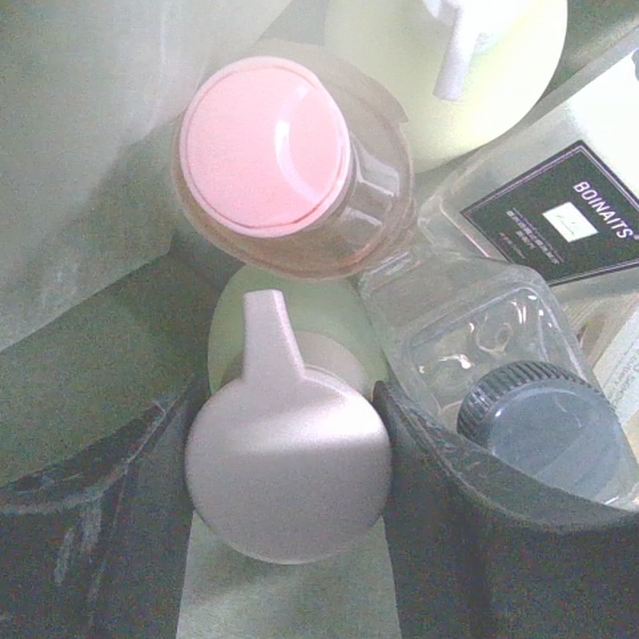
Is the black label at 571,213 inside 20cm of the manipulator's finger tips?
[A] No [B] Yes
B
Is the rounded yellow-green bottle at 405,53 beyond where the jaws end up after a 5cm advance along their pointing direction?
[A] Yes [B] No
A
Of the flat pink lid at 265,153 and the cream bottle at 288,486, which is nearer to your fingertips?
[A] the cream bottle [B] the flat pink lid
A
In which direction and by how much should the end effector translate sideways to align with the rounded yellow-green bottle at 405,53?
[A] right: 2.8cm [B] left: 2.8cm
A
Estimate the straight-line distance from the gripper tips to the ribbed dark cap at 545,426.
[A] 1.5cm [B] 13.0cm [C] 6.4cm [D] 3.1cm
C
